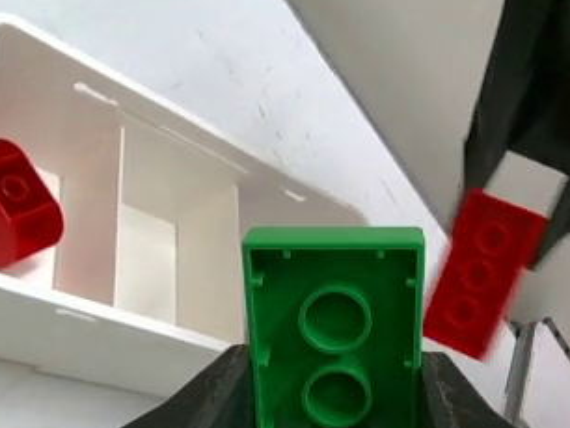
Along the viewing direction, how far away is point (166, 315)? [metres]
Its depth is about 0.480 m.
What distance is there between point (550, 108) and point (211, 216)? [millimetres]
My estimate is 235 mm.
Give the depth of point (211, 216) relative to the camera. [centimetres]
Maybe 48.9 cm.
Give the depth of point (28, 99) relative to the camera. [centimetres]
40.4 cm.
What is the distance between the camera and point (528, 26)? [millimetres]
It's 305 mm away.
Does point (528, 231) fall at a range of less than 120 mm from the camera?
No.
